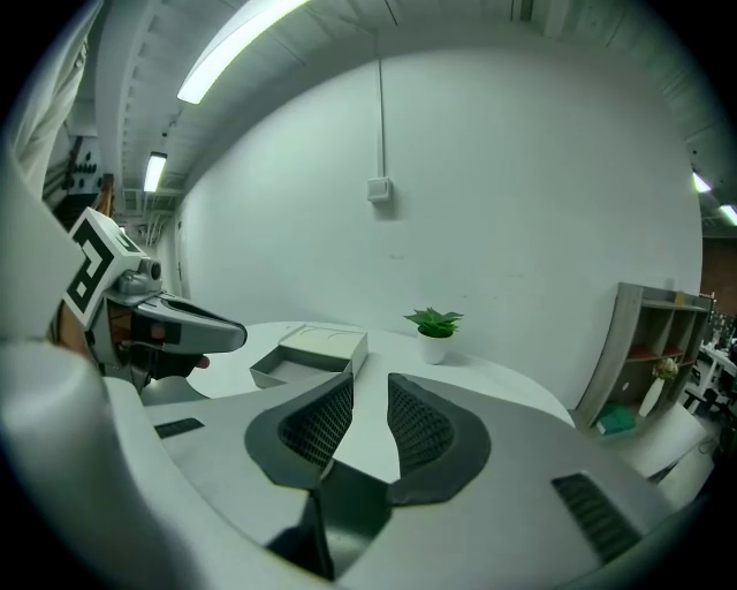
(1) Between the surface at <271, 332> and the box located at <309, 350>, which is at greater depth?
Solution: That's the surface at <271, 332>.
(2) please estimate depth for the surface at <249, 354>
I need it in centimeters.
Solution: Roughly 53.5 centimeters.
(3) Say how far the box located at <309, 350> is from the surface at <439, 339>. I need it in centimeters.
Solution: I'd say 37.0 centimeters.
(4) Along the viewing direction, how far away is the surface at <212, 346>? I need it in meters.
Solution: About 0.128 meters.
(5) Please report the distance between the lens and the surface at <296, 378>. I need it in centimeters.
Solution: Approximately 43.0 centimeters.
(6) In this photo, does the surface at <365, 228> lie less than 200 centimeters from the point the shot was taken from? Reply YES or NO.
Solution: YES
